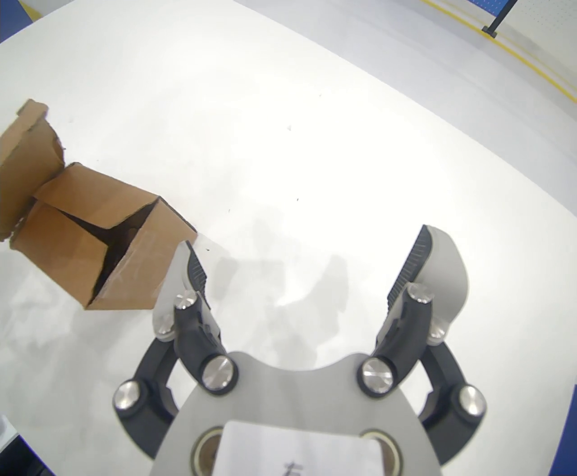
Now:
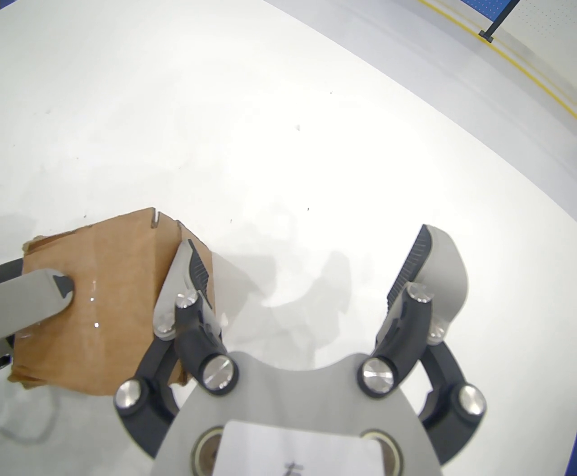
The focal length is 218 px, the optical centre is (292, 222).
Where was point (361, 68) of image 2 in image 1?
[351, 74]
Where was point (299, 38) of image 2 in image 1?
[293, 50]
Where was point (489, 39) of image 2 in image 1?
[493, 35]
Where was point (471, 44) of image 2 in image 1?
[474, 40]
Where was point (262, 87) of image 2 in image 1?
[260, 96]
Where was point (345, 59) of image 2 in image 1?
[336, 67]
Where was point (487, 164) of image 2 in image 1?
[473, 158]
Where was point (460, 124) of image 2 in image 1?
[464, 121]
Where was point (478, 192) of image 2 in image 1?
[463, 184]
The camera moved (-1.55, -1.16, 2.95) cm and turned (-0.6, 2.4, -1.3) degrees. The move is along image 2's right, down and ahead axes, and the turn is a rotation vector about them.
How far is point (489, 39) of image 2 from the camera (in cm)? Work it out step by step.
Match in image 1: (493, 35)
Lens distortion: too large to triangulate
Depth by eye ≈ 179.4 cm
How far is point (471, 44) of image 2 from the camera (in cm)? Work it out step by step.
Match in image 1: (474, 40)
Lens distortion: too large to triangulate
Depth by eye ≈ 175.1 cm
